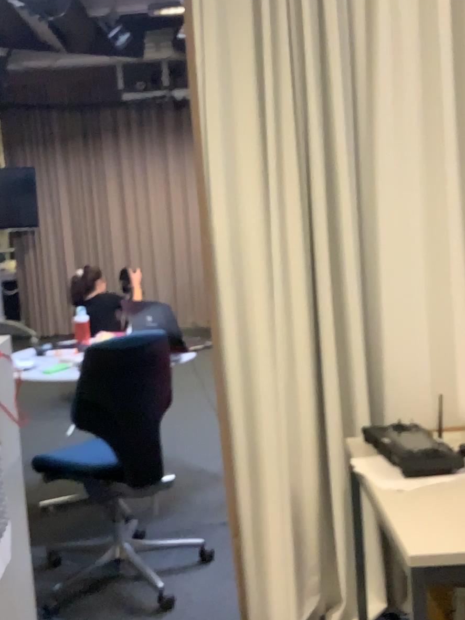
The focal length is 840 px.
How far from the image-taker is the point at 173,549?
3507mm

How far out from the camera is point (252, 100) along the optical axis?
2555mm

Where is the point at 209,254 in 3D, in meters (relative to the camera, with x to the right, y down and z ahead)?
(-0.07, -0.17, 2.60)

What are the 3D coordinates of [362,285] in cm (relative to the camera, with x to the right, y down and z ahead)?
(41, -8, 266)

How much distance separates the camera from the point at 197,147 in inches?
102

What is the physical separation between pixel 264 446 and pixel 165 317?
93 cm

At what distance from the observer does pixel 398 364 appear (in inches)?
107

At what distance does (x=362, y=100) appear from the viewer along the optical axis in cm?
260

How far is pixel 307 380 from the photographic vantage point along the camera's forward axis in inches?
106

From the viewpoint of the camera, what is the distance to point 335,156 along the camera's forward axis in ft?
8.55

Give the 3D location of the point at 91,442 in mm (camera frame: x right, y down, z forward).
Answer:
(-538, 505, 3216)

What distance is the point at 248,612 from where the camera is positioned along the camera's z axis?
2855 millimetres

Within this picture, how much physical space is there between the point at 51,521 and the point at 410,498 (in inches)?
85.8

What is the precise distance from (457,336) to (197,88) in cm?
113

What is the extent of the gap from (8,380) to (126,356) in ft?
2.68

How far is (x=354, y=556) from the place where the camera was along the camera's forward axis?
2739mm
